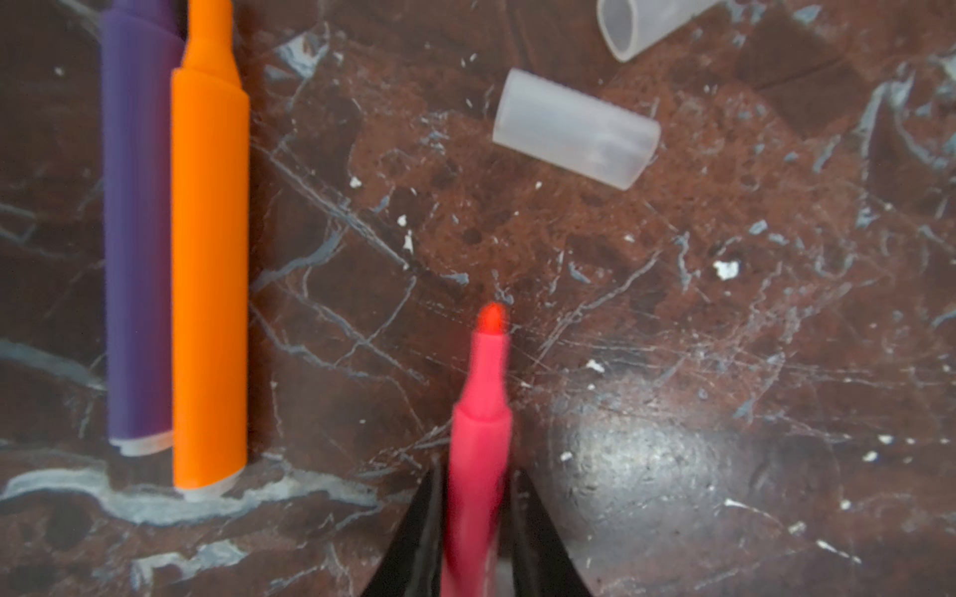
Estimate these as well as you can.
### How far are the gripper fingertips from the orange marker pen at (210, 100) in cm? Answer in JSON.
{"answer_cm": 11.3}

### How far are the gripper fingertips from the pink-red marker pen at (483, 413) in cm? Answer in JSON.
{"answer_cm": 2.6}

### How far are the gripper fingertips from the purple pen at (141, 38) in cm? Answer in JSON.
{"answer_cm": 13.2}

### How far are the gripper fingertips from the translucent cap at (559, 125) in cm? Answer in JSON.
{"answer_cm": 9.2}

